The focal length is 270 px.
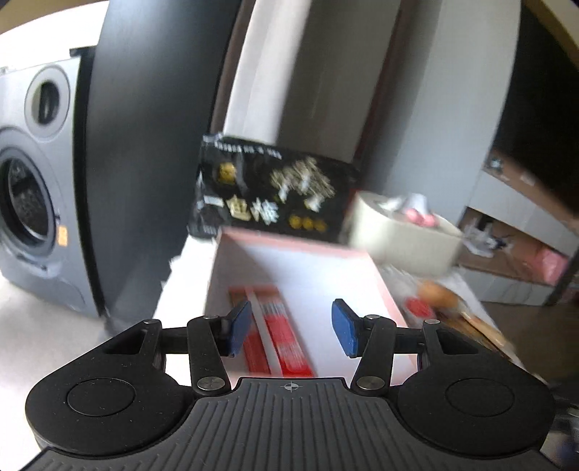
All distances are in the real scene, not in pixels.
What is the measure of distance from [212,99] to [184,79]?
0.07 metres

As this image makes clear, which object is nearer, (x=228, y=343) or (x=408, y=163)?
(x=228, y=343)

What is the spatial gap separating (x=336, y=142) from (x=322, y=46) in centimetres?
31.6

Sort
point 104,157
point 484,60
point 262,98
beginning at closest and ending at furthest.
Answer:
point 262,98, point 104,157, point 484,60

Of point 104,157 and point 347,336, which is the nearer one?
point 347,336

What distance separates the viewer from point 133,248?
624mm

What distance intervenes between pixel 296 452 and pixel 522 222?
1765 millimetres

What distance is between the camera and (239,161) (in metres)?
0.37

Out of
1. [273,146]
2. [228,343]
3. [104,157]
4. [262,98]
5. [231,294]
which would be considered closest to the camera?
[228,343]

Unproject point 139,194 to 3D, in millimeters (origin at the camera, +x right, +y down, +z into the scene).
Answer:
(-345, -102, 548)

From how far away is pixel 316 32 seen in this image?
1.992 feet

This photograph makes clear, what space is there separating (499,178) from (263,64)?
4.181 feet

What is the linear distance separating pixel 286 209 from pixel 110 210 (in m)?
0.47

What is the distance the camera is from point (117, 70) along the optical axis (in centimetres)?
39.6

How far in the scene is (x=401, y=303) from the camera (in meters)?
0.39

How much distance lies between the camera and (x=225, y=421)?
0.153 ft

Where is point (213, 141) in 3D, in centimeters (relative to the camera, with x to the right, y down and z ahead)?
(-10.7, -13.7, 35.2)

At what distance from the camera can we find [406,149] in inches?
37.62

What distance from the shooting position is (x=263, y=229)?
40.7 cm

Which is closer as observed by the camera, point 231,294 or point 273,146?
point 231,294

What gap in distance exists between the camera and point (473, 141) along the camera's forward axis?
0.92 meters

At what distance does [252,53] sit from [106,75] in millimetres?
337

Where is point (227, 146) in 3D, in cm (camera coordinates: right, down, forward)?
(-8.7, -13.0, 35.7)
